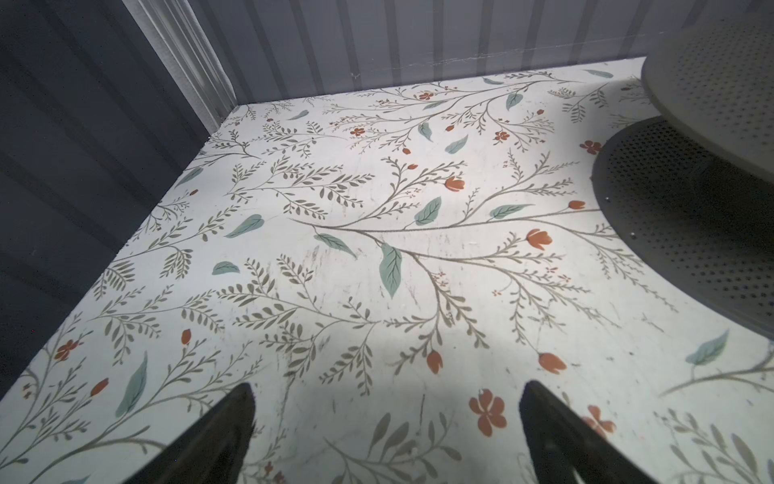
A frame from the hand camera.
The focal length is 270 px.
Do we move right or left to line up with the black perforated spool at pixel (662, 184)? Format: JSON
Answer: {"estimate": "right"}
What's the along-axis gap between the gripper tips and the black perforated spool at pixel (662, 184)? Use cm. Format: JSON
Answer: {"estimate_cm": 12.1}
